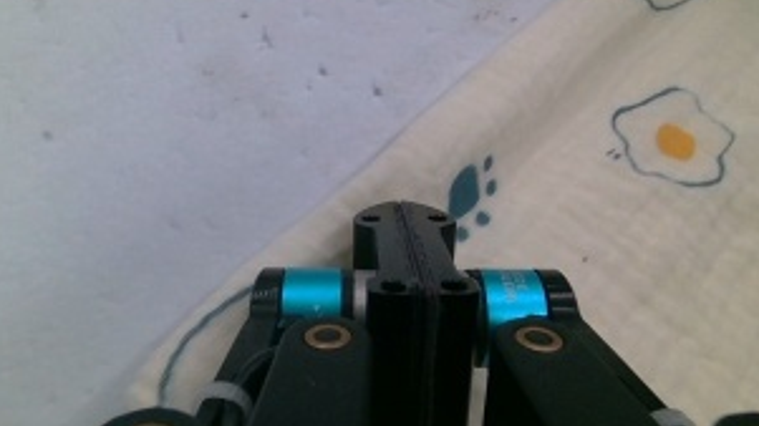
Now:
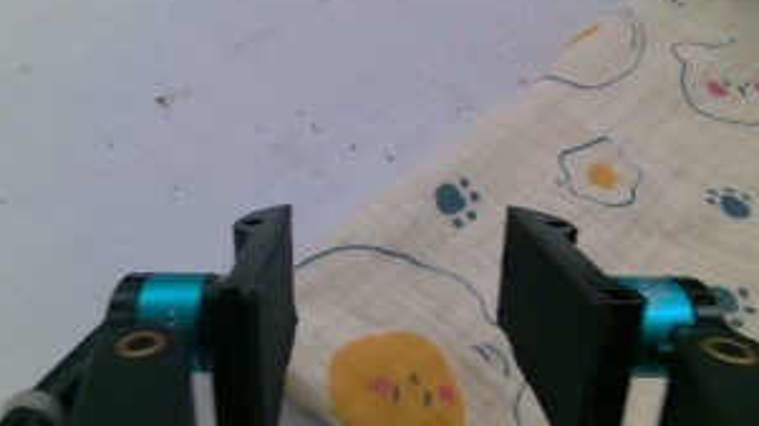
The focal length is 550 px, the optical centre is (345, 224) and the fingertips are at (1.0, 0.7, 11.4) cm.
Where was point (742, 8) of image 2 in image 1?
out of view
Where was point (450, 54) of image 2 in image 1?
out of view
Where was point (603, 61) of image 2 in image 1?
out of view
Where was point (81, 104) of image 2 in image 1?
out of view
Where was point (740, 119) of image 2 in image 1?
out of view
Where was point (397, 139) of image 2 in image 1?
[388, 61]
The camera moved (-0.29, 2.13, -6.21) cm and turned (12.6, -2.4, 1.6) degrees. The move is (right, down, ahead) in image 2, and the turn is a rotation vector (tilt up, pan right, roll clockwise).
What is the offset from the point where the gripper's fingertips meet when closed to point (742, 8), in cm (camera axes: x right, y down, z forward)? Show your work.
Same point in image 1: out of view, so can't triangulate
Depth by eye: about 26.3 cm
Right of the camera: about 19.2 cm
Down from the camera: about -10.5 cm
Offset = (right, down, depth) - fingertips = (19.2, -10.5, 26.3) - (1.0, 0.7, 11.4) = (18.2, -11.2, 14.9) cm
Is that point where the fingertips would close? no
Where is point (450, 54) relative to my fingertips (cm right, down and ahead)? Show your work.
Same point in image 1: out of view, so can't triangulate
Depth by eye: about 23.7 cm
Right of the camera = (x - centre x) * depth / focal length = (450 - 345) * 23.7 / 550 = 4.5 cm
Down from the camera = (y - centre y) * depth / focal length = (54 - 224) * 23.7 / 550 = -7.3 cm
Offset = (right, down, depth) - fingertips = (4.5, -7.3, 23.7) - (1.0, 0.7, 11.4) = (3.5, -8.0, 12.3) cm
Is that point where the fingertips would close? no
